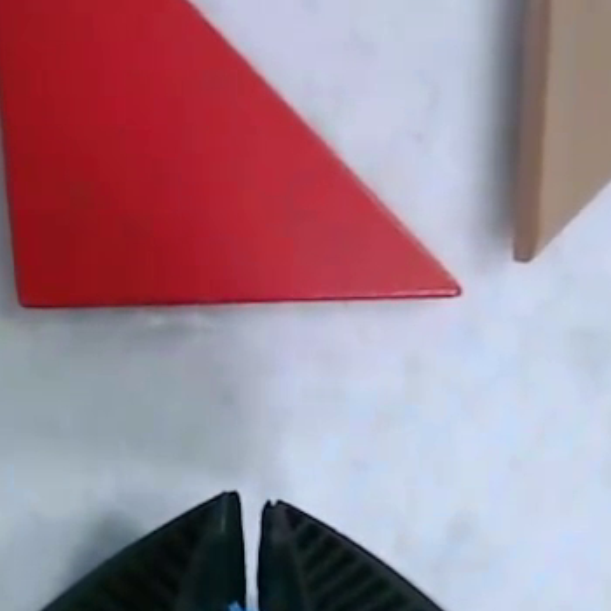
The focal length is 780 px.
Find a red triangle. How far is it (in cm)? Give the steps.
Position in the image: (166, 182)
Opposite edges: (221, 35), (229, 300)
Apparent size = √((229 - 221)² + (300 - 35)²) = 265 px
True size ≈ 3.6 cm
Depth = focal length · true size / apparent size = 780 · 3.6 / 265 = 10.6 cm
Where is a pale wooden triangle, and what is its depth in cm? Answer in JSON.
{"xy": [604, 86], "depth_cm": 11.2}
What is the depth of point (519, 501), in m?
0.136
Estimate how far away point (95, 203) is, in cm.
11.2
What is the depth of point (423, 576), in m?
0.139
